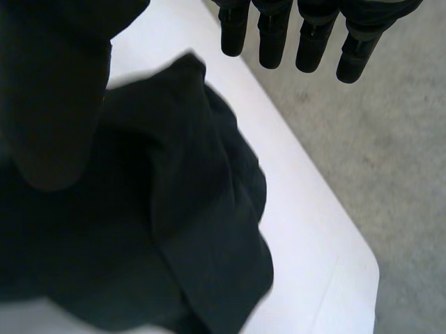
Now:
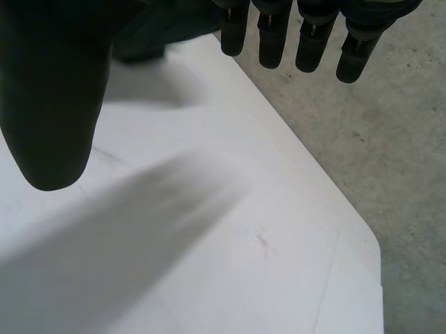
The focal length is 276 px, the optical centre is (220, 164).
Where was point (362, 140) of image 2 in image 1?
[372, 166]
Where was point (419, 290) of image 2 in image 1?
[415, 315]
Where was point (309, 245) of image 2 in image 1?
[305, 271]
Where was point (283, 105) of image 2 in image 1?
[296, 123]
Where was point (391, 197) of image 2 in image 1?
[395, 223]
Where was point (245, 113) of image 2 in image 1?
[258, 133]
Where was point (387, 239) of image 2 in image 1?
[388, 263]
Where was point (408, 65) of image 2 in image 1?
[425, 98]
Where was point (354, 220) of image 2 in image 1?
[356, 243]
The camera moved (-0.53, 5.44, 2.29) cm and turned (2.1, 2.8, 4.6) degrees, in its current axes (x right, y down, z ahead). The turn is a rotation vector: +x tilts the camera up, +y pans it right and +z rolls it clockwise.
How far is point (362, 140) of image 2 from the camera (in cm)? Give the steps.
Same point in image 1: (372, 166)
Lens distortion: small
With the camera's turn undone = (372, 166) rotated by (-2.1, -2.8, -4.6) degrees = (355, 165)
Shift in y = 165 - 140 = 25 px
Pixels from centre = 165 - 164 = 1 px
Depth = (focal length * move down - pixels from centre * move ahead) / shift = (276 * 5.44 - 1 * 2.29) / 25 = (1501.44 - 2.29) / 25 = 1499.15 / 25 = 60.0 cm
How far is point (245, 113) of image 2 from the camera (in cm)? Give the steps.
Same point in image 1: (258, 133)
Lens distortion: small
With the camera's turn undone = (258, 133) rotated by (-2.1, -2.8, -4.6) degrees = (242, 141)
Shift in y = 141 - 113 = 28 px
Pixels from centre = 141 - 164 = -23 px
Depth = (focal length * move down - pixels from centre * move ahead) / shift = (276 * 5.44 - (-23) * 2.29) / 28 = (1501.44 - (-52.67)) / 28 = 1554.11 / 28 = 55.5 cm
